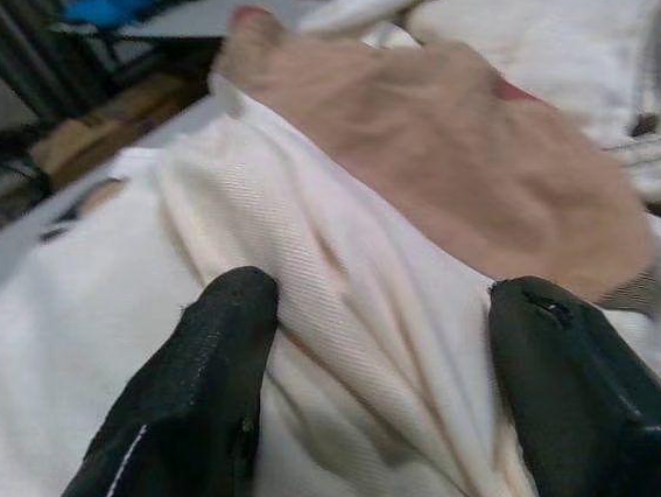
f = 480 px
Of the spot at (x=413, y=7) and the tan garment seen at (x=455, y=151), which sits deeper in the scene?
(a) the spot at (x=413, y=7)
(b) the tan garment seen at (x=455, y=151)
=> a
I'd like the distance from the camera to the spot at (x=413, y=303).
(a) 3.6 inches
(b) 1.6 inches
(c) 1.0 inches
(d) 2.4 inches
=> a
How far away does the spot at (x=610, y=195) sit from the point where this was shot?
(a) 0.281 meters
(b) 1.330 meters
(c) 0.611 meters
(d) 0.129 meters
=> d
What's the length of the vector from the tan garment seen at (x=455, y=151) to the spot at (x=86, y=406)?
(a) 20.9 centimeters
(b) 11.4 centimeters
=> b
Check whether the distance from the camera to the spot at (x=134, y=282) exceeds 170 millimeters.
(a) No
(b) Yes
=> a
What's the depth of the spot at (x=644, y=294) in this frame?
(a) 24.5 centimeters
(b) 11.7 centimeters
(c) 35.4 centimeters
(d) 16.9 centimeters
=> b
